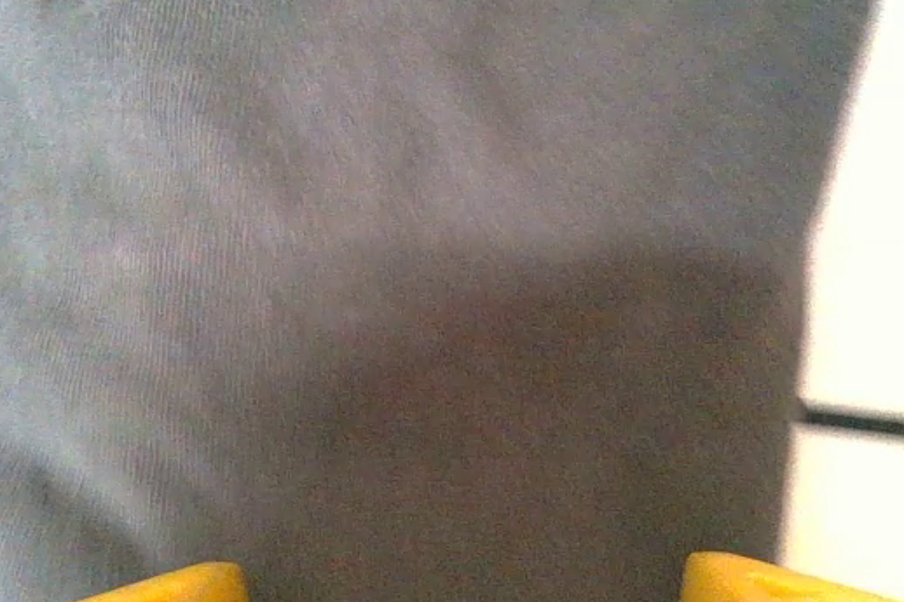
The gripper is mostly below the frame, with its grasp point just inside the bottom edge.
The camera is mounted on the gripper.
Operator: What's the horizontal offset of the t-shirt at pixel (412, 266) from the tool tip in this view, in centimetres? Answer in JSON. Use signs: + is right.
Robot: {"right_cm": -0.8}
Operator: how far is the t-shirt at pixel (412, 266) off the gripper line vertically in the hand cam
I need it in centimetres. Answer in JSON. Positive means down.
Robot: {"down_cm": -3.1}
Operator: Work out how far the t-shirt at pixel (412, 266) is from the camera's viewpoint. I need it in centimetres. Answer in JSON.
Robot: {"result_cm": 12.0}
